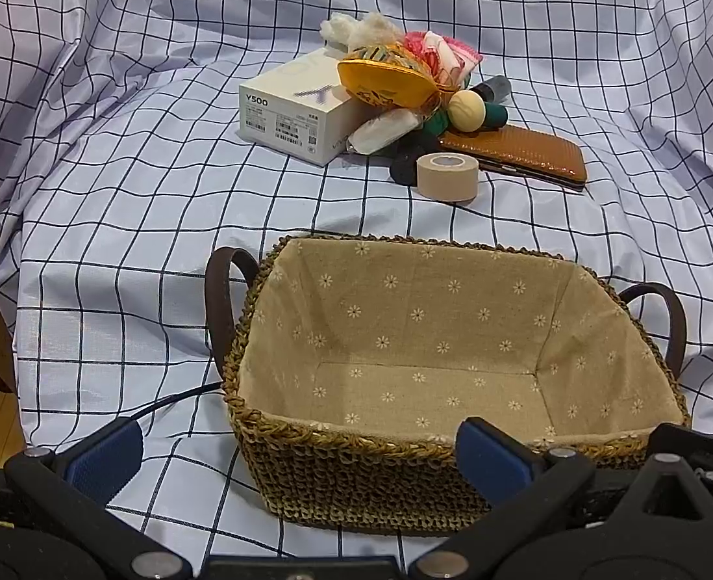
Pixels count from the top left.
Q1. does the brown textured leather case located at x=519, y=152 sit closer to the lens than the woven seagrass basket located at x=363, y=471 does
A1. No

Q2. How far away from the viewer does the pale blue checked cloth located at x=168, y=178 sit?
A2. 15.3 inches

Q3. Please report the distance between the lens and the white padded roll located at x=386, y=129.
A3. 15.2 inches

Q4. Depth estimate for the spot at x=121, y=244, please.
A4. 13.2 inches

